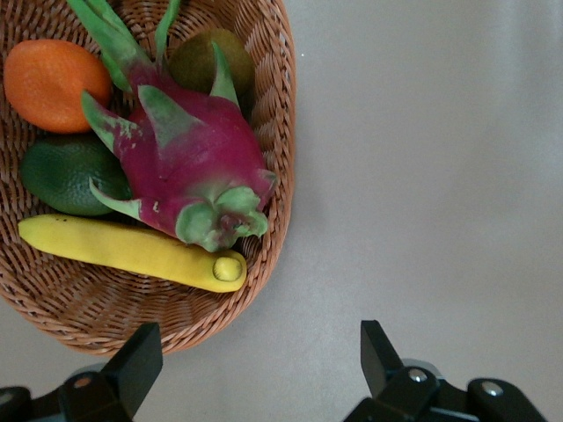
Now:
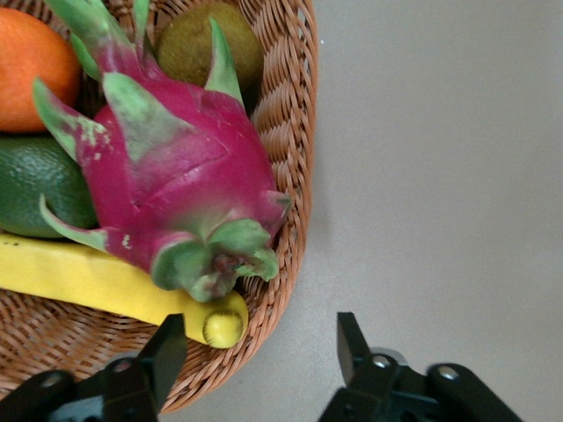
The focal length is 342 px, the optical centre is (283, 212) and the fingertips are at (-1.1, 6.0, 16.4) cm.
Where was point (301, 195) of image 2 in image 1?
[285, 175]
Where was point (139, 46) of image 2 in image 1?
[159, 64]
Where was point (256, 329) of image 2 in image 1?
[253, 281]
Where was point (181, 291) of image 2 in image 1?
[195, 248]
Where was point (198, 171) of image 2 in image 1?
[207, 153]
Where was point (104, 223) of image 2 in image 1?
[138, 194]
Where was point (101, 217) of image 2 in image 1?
[136, 190]
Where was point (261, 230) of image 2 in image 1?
[253, 194]
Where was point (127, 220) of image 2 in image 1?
[157, 190]
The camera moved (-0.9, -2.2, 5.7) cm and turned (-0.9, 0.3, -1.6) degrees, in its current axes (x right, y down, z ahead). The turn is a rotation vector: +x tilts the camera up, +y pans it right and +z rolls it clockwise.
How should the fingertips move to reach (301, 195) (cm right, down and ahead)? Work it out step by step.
Same point in image 1: (285, 175)
Lens distortion: small
With the camera's turn undone = (285, 175) rotated by (0.9, -0.3, 1.6) degrees = (284, 170)
Disparity in y = 170 - 195 = -25 px
Pixels from centre = 170 - 212 = -42 px
Depth = (focal length * move down - pixels from centre * move ahead) / disparity = (342 * (-2.2) - (-42) * 5.7) / (-25) = (-752.4 - (-239.4)) / (-25) = -513 / (-25) = 20.5 cm
Right of the camera = (x - centre x) * depth / focal length = (301 - 283) * 20.5 / 342 = 1.1 cm
Down from the camera = (y - centre y) * depth / focal length = (195 - 212) * 20.5 / 342 = -1.0 cm
From the fingertips = (right, down, depth) - fingertips = (1.1, -1.0, 20.5) - (-1.1, 6.0, 16.4) = (2.2, -7.0, 4.1) cm
Between the fingers? no
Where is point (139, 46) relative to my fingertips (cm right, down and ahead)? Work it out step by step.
Same point in image 1: (159, 64)
Lens distortion: small
With the camera's turn undone = (159, 64) rotated by (0.9, -0.3, 1.6) degrees = (160, 54)
Disparity in x = 160 - 139 = 21 px
Pixels from centre = 160 - 283 = -123 px
Depth = (focal length * move right - pixels from centre * move ahead) / disparity = (342 * (-0.9) - (-123) * 5.7) / 21 = (-307.8 - (-701.1)) / 21 = 393.3 / 21 = 18.7 cm
Right of the camera ~ -8.0 cm
Down from the camera ~ -9.2 cm
From the fingertips = (right, down, depth) - fingertips = (-8.0, -9.2, 18.7) - (-1.1, 6.0, 16.4) = (-6.9, -15.2, 2.3) cm
Between the fingers? no
